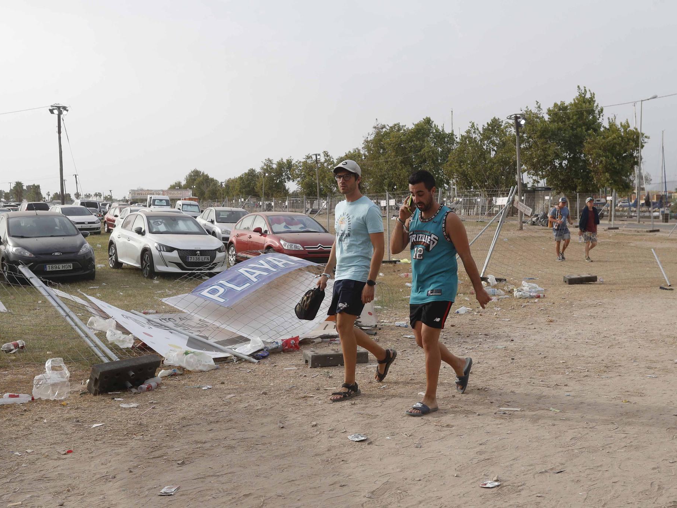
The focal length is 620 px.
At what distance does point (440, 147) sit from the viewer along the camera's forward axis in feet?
204

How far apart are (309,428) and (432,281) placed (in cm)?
137

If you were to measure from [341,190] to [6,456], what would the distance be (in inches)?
115

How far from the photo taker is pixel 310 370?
19.9 ft

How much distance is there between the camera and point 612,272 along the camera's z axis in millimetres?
14420

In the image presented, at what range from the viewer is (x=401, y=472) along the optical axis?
3544mm

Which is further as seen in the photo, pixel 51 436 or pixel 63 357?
pixel 63 357

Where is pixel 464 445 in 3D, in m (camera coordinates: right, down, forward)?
(0.80, 1.21, 3.92)

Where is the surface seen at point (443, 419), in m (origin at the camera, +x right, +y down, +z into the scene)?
(0.75, 1.19, 4.44)

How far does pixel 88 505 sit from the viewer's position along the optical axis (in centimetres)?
322

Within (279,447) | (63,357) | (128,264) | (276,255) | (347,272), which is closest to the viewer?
(279,447)

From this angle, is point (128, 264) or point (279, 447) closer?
point (279, 447)

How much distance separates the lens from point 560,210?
1616 cm

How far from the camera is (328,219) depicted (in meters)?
25.0

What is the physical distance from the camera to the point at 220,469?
3647mm

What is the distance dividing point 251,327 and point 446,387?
2756 millimetres

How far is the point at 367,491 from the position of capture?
10.9 ft

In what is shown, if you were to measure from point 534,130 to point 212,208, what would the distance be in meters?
27.6

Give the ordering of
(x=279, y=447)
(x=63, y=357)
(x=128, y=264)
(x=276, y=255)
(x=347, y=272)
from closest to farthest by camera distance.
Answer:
(x=279, y=447)
(x=347, y=272)
(x=63, y=357)
(x=276, y=255)
(x=128, y=264)

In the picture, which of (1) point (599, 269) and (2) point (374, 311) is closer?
(2) point (374, 311)

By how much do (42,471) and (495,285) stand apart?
30.9 ft

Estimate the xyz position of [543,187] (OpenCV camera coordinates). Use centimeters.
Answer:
(1512, -490, 4573)

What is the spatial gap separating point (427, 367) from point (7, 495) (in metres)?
2.77
